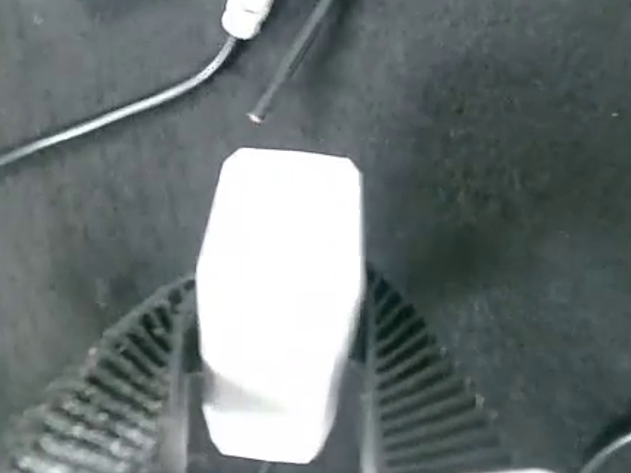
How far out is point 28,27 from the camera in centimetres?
17.1

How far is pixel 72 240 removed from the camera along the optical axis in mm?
183

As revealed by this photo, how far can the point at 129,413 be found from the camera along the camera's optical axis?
93 millimetres

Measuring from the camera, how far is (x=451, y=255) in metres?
0.153

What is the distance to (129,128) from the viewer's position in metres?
0.169

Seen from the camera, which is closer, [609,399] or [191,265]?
[609,399]

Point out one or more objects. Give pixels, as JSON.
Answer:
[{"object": "white block", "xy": [280, 210]}]

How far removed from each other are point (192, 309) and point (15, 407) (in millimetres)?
117

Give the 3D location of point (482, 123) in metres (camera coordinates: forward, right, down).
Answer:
(0.144, 0.036, -0.025)

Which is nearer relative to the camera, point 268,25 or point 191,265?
point 268,25

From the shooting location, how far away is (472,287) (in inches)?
6.05

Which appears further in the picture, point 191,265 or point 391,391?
point 191,265

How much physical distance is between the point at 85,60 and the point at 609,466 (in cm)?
15.9

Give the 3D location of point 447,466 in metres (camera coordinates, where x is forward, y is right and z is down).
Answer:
(0.087, 0.017, 0.029)

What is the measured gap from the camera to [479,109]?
144mm

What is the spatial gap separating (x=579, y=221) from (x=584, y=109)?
2.4cm

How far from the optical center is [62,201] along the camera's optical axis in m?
0.181
